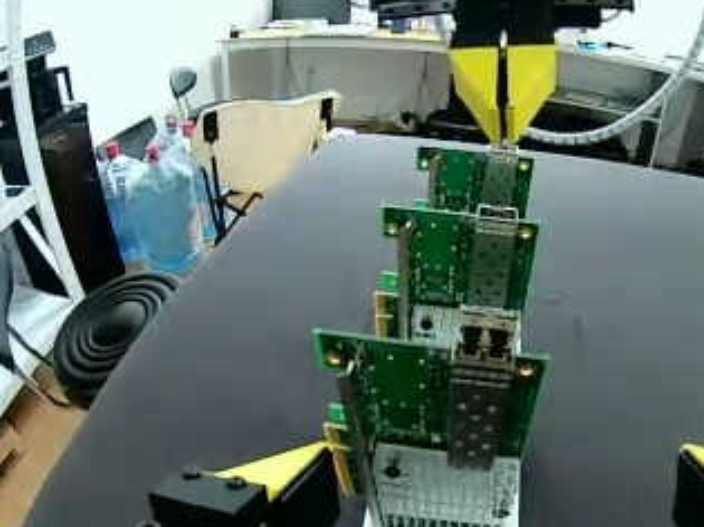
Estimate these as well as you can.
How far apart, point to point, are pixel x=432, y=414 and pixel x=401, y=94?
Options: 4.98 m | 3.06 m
3.06 m
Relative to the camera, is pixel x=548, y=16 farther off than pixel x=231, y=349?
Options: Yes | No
No
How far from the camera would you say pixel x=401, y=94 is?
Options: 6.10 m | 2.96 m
2.96 m
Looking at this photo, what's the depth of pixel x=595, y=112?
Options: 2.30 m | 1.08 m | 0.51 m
2.30 m
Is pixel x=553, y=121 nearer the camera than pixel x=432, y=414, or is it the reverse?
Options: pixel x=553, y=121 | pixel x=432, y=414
pixel x=432, y=414
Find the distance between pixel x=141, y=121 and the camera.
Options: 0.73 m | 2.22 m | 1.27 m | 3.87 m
2.22 m
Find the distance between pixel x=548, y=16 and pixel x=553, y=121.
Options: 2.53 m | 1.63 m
2.53 m
